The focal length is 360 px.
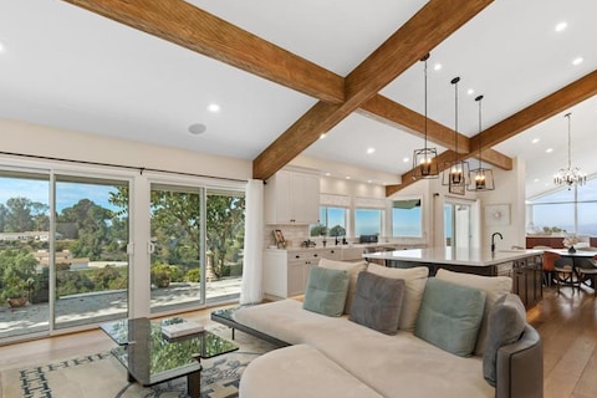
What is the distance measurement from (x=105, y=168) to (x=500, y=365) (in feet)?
15.4

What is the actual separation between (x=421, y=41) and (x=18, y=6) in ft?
11.7

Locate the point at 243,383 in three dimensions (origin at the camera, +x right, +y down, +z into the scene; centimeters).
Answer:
(-34, 114, 216)

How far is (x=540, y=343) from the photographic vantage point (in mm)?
2132

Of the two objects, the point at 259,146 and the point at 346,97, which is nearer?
the point at 346,97

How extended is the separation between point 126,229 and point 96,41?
8.36 feet

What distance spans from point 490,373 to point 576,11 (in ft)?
14.5

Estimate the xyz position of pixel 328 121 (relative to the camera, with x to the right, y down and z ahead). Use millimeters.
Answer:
(403, -1051, 4896)

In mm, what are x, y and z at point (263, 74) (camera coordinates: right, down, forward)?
(-377, -1297, 3739)

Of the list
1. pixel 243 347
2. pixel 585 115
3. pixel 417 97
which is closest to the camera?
pixel 243 347

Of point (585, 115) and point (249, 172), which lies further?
point (585, 115)

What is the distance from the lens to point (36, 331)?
163 inches

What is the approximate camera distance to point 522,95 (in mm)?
6379

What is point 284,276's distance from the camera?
20.3 ft

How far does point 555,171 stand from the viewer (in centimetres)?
1122

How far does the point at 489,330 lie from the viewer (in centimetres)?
217

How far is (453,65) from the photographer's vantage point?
4956mm

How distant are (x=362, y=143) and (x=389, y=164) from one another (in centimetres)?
171

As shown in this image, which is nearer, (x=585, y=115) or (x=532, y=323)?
(x=532, y=323)

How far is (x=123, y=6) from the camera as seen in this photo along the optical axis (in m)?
2.66

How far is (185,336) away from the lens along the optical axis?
10.5 ft

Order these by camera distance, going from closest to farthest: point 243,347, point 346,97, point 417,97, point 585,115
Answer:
point 243,347 → point 346,97 → point 417,97 → point 585,115

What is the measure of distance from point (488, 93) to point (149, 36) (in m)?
5.22
